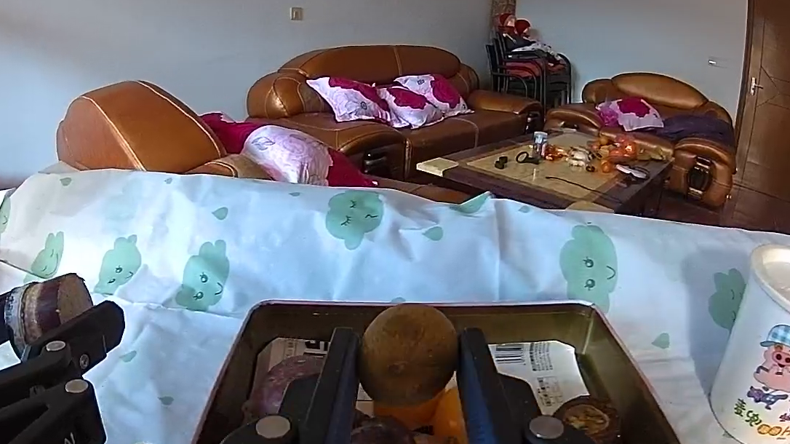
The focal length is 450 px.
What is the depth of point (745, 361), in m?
0.182
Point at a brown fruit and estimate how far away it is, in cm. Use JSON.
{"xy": [408, 354], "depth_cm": 10.8}
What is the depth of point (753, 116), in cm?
303.7
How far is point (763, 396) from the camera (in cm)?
16.8
